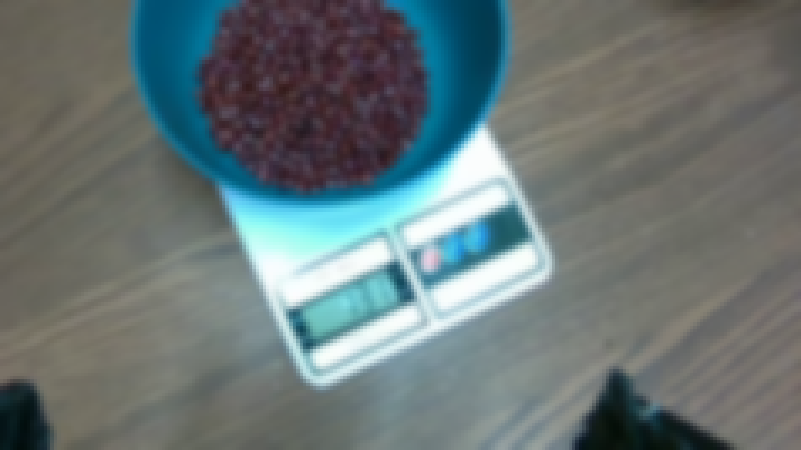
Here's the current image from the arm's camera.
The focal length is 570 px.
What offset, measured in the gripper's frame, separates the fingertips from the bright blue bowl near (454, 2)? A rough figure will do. 0.07 metres right; 0.04 metres up; 0.24 metres forward
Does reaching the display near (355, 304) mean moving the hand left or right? right
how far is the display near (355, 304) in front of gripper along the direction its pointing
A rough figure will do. approx. 0.19 metres
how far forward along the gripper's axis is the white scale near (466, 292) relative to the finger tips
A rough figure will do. approx. 0.19 metres
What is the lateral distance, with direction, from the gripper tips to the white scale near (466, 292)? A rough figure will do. 0.08 metres right
